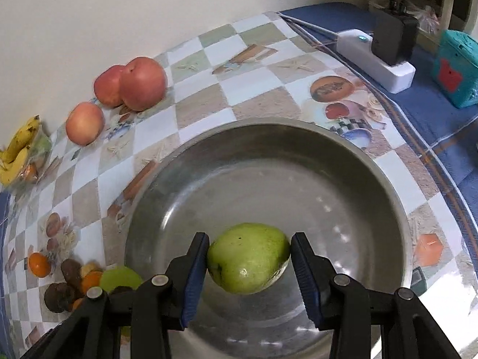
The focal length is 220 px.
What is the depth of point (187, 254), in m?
0.099
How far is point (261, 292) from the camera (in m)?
0.163
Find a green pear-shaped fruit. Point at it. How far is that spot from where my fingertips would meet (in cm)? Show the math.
Where the fingertips would meet: pixel (249, 242), depth ≈ 12.9 cm
Green pear-shaped fruit: pixel (249, 262), depth ≈ 9.9 cm
Ahead = object depth − fingertip depth = 9.9 − 12.9 = -3.0 cm
Right of the fingertips ≈ 0.0 cm
Down from the fingertips ≈ 0.1 cm
Total distance = √(ahead² + right² + down²) = √((-3.0)² + 0.0² + 0.1²) = 3.0 cm
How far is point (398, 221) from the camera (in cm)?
13.0
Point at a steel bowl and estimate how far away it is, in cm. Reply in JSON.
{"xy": [376, 186], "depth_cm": 14.9}
